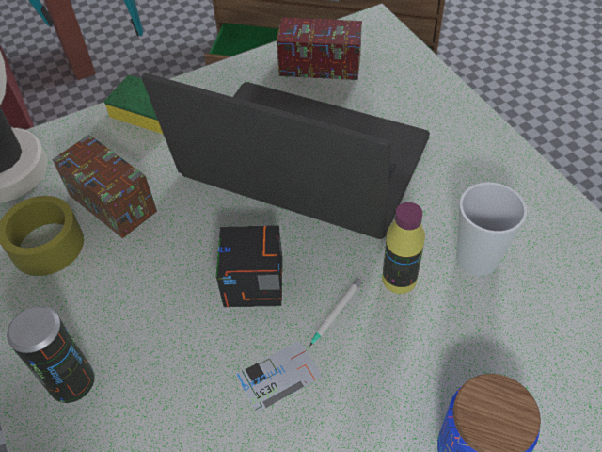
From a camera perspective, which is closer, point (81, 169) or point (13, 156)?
point (81, 169)

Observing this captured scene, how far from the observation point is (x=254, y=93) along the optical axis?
1.05 meters

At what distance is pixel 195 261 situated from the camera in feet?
2.86

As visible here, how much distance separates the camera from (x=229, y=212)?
921 millimetres

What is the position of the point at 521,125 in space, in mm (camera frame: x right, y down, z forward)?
(699, -318, 2101)

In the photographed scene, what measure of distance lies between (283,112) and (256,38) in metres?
1.57

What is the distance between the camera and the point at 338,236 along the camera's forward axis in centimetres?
88.9

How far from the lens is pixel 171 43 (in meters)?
2.42

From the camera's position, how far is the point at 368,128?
99.5 cm

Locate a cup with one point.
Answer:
(490, 215)

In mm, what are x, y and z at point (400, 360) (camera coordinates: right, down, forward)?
(116, 157, 776)

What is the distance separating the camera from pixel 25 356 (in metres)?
0.66

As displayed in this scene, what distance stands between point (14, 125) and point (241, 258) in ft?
4.45

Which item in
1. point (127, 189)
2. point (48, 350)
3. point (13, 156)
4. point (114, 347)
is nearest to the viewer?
point (48, 350)

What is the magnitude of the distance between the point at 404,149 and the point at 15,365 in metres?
0.59

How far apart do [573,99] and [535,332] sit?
1.60 meters

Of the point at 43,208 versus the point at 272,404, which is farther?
the point at 43,208

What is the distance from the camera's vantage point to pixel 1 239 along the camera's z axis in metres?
0.84
